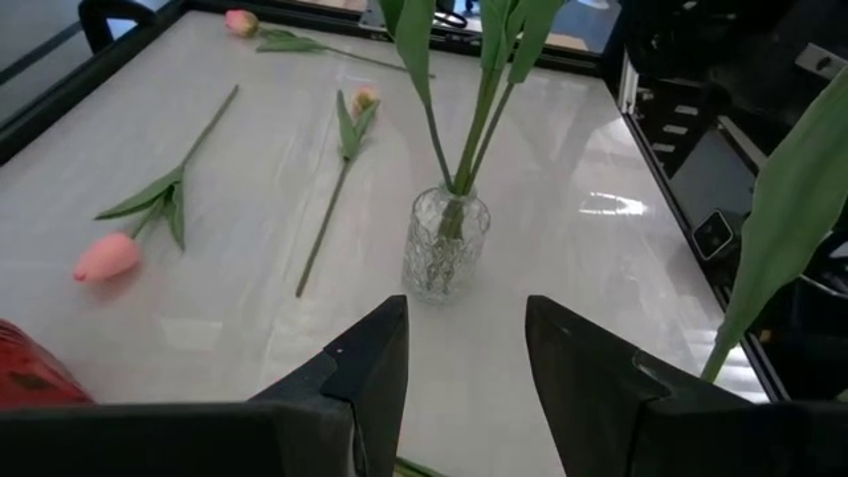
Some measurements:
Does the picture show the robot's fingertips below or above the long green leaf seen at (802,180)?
The robot's fingertips appear below the long green leaf seen at (802,180) in the picture.

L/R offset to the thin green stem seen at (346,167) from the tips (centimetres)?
Just about 10.4 centimetres to the left.

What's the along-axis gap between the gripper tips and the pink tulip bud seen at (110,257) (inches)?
Still 8.2 inches.

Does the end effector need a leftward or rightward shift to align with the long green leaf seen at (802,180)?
For the long green leaf seen at (802,180), it's right.

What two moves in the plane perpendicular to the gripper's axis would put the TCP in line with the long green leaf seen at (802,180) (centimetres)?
To center the long green leaf seen at (802,180) on the tool axis, the gripper moves 9.1 centimetres to the right and 3.2 centimetres up.

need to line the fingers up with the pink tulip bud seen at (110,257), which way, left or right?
My answer: left.

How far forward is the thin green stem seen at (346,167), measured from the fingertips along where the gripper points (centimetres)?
Close to 38.5 centimetres.

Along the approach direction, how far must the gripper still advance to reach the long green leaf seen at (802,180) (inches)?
The long green leaf seen at (802,180) is 0.7 inches ahead.

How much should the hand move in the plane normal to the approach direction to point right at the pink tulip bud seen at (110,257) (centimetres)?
To center the pink tulip bud seen at (110,257) on the tool axis, the gripper moves 25.7 centimetres to the left and 6.8 centimetres down.

